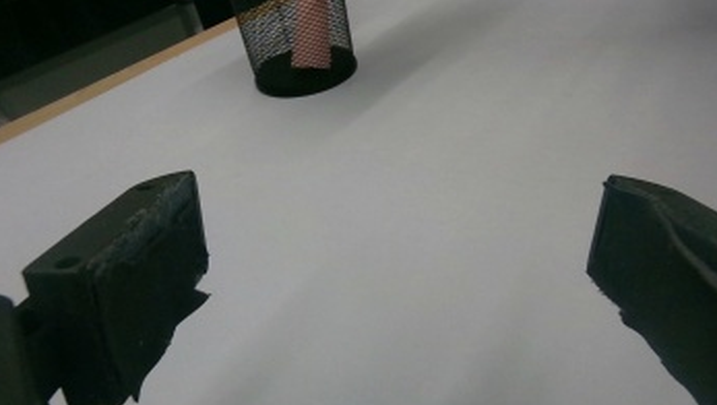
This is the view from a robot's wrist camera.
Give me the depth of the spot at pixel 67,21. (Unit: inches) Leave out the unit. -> 60.3
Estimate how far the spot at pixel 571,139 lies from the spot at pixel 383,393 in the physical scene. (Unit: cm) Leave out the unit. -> 17.7
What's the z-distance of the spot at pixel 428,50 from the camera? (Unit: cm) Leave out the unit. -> 36.9
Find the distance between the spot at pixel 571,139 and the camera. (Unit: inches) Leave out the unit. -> 9.8
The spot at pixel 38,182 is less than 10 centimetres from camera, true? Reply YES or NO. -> NO.
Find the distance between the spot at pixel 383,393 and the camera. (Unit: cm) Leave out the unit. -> 15.2
